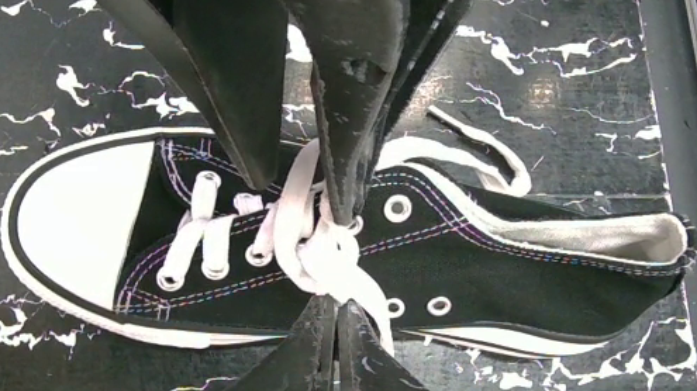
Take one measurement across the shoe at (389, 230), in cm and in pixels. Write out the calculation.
Real size ≈ 24.3 cm
Edges: (2, 220), (696, 238)
Apparent size = sqrt((696 - 2)^2 + (238 - 220)^2) = 694 px
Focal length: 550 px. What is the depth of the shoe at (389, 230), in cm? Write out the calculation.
Distance = focal length * real size / apparent size = 550 * 24.3 / 694 = 19.3 cm
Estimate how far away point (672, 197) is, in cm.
27.0
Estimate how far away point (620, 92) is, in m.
0.278
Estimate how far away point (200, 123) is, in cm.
25.5
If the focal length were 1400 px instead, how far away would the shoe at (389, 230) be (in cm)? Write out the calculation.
Distance = focal length * real size / apparent size = 1400 * 24.3 / 694 = 49.0 cm
